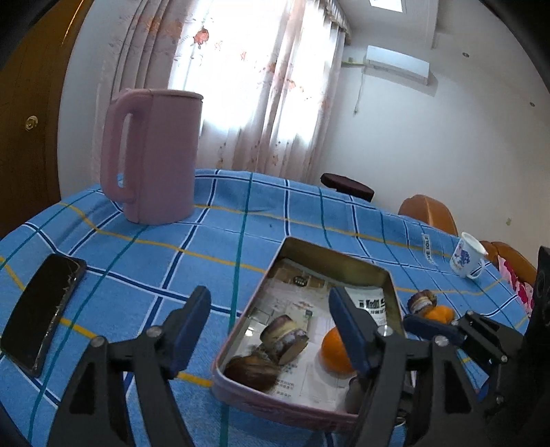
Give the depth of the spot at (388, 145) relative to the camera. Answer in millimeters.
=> 2059
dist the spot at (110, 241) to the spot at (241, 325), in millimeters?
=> 225
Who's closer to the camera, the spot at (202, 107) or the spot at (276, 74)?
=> spot at (202, 107)
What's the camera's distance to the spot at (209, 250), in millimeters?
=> 278
